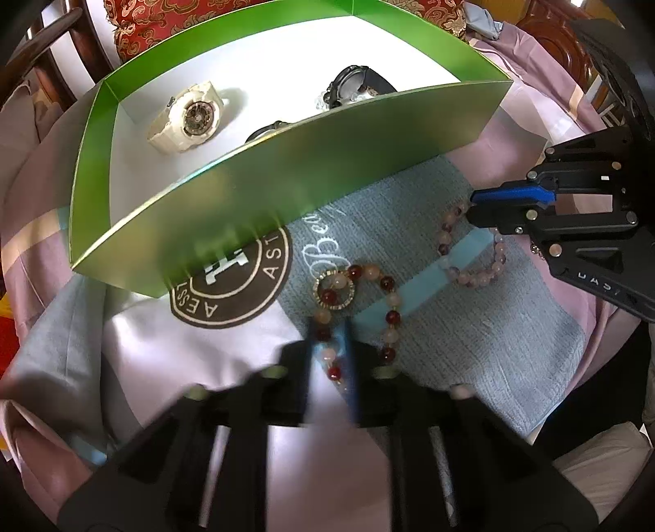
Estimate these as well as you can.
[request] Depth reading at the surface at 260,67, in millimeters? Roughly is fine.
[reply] 194 mm
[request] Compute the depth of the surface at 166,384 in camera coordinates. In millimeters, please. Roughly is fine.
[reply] 108 mm
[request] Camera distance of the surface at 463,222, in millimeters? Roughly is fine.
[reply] 146 mm
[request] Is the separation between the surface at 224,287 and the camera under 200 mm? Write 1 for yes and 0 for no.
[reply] 1
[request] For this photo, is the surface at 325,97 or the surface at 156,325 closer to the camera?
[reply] the surface at 156,325
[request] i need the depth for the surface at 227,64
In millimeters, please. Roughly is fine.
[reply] 183 mm
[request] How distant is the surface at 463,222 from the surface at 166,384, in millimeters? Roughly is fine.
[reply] 207 mm
